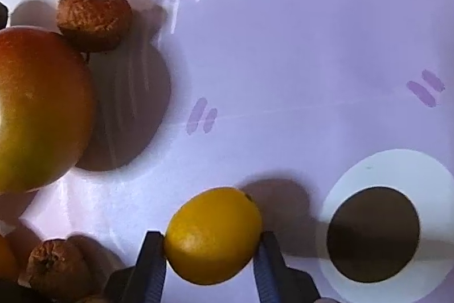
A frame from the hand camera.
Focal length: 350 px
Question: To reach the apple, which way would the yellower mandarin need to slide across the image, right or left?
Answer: left

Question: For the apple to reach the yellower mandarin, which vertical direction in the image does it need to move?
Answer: down

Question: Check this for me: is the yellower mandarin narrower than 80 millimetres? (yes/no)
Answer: yes

